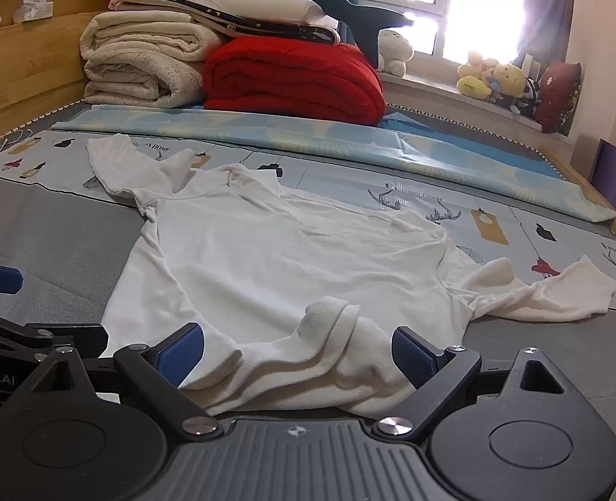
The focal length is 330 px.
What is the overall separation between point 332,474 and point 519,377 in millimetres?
55

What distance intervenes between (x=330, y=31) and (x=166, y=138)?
0.605 metres

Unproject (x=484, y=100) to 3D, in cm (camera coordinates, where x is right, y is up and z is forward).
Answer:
(78.1, 65.6, 120.7)

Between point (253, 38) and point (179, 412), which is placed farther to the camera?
point (253, 38)

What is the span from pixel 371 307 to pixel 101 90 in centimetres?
124.0

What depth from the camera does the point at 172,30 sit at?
0.861 m

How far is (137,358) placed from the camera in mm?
81

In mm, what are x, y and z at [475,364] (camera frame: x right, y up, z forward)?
(47, -32, 80)

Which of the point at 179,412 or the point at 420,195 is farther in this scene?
the point at 420,195

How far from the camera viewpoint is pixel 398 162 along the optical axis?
0.723 metres

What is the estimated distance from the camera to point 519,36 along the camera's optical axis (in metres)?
1.351

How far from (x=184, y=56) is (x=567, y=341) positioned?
3.901 ft

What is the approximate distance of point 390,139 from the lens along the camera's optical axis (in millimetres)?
869

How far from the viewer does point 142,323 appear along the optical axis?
293mm

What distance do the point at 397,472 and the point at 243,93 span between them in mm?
1050

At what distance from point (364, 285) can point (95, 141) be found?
0.748 m

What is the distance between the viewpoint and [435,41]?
5.775 feet

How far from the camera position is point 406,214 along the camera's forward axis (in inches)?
21.12

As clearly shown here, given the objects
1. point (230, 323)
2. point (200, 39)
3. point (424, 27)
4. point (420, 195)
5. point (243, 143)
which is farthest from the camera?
point (424, 27)

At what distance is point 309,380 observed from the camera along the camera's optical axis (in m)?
0.248

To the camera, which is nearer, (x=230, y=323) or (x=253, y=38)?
(x=230, y=323)

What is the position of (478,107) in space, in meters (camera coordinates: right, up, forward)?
(0.741, 0.617, 1.208)

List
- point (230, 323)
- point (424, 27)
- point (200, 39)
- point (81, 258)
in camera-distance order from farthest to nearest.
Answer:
point (424, 27), point (200, 39), point (81, 258), point (230, 323)
